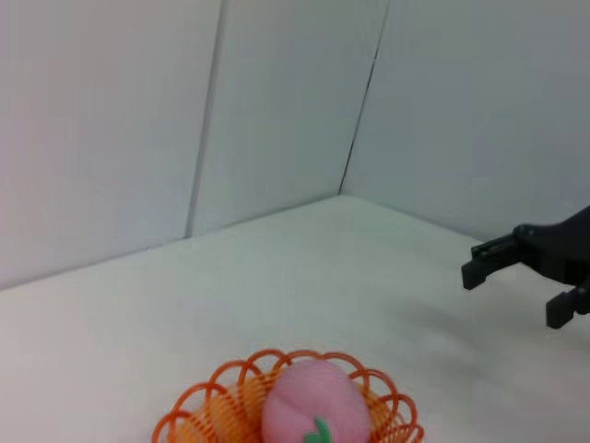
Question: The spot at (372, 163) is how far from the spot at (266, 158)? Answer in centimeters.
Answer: approx. 25.7cm

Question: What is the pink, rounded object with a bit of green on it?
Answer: It looks like a peach, possibly a toy one.

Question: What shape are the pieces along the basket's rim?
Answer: Rounded loops

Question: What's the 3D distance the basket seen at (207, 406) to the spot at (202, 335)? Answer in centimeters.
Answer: approx. 11.1cm

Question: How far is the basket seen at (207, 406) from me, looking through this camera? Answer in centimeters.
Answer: approx. 34.1cm

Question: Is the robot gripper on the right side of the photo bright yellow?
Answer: No, the gripper on the right is black.

